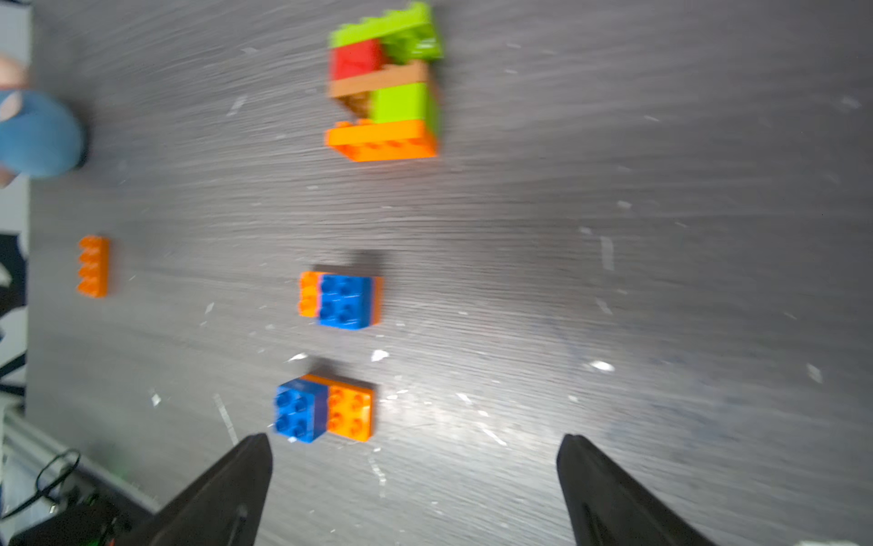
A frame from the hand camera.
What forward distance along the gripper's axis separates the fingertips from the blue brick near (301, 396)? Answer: 9.0 cm ahead.
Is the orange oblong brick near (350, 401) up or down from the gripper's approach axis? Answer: You'd move down.
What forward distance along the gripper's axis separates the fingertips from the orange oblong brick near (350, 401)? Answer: 9.3 cm ahead.
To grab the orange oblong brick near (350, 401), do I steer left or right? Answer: Left, I think.
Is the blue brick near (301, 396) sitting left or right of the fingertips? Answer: Hmm, left.
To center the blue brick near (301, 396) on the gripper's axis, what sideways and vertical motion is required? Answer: It's 8.5 cm to the left and 7.7 cm down.
